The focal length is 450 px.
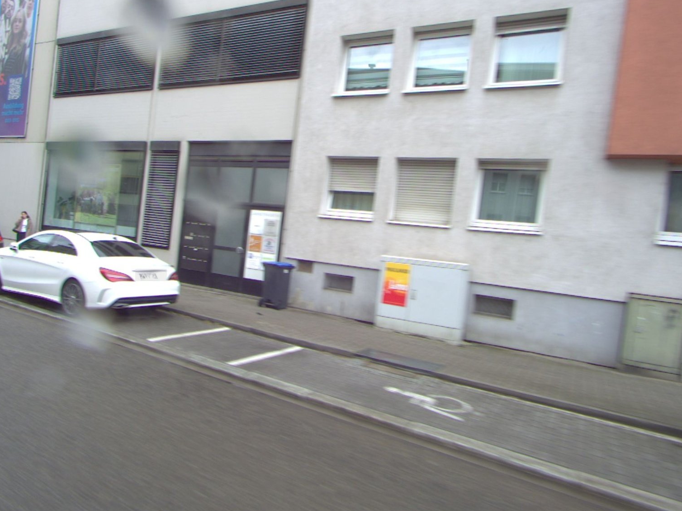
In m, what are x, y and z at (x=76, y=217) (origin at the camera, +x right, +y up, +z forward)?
(-9.02, 1.25, 14.68)

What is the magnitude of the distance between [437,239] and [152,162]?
28.8 feet

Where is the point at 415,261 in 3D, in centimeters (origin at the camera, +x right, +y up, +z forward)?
(149, -13, 913)

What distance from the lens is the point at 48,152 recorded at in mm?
15126

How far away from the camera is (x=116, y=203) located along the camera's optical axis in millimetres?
13975

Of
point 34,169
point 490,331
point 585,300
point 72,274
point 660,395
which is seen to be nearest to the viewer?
point 660,395

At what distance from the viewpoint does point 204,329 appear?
7550mm

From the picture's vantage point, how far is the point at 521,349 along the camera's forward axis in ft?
29.0

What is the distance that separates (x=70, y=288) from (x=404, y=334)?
6.21 meters

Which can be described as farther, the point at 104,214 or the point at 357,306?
the point at 104,214

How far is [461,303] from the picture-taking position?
875 cm

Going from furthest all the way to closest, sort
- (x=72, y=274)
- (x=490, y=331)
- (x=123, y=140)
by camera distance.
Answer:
(x=123, y=140) → (x=490, y=331) → (x=72, y=274)

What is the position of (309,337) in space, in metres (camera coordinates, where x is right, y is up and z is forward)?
(-0.55, -1.35, 7.60)

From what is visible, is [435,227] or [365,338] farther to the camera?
[435,227]

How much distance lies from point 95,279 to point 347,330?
456 cm

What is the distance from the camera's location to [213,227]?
12147 mm

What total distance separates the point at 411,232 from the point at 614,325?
403cm

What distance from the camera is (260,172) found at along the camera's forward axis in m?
11.6

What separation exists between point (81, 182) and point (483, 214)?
1294 centimetres

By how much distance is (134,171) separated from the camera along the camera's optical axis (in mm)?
17666

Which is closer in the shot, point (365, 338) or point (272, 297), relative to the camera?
point (365, 338)

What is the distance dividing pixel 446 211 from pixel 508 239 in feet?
4.55

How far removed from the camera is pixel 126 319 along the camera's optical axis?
25.0 feet
